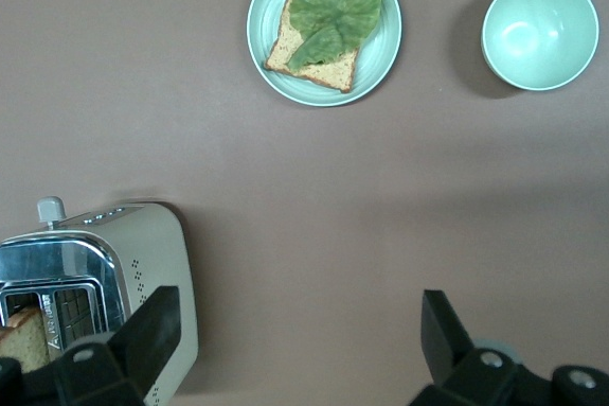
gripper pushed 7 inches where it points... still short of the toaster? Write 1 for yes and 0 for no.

1

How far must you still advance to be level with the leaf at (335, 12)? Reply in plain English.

Along the gripper's pointing direction, the leaf at (335, 12) lies ahead of the fingertips by 15.1 inches.

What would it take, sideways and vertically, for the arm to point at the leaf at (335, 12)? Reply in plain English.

The horizontal and vertical correction to target the leaf at (335, 12) is 0.8 inches right and 8.5 inches up.

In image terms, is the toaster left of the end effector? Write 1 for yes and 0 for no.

1

